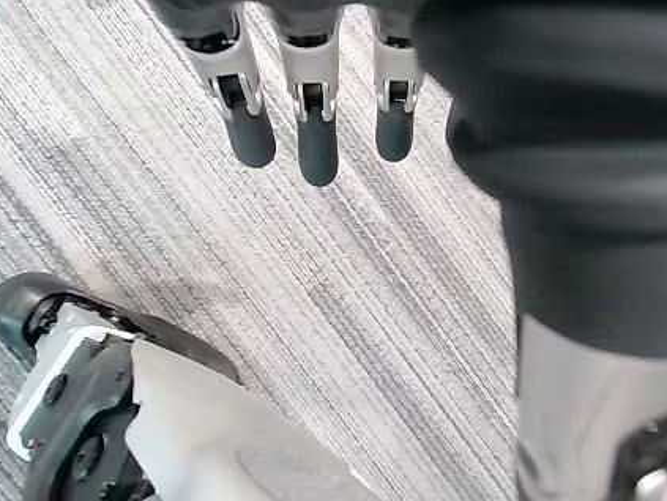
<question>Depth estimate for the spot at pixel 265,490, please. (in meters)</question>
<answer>0.102</answer>
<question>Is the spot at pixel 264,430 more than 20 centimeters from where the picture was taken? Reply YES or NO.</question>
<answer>NO</answer>
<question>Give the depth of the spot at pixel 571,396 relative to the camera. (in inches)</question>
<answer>2.5</answer>
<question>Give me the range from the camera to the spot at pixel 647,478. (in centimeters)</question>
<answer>6.7</answer>
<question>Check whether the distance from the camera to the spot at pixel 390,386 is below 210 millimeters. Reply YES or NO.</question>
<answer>NO</answer>
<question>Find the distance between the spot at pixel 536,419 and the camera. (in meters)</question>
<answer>0.071</answer>
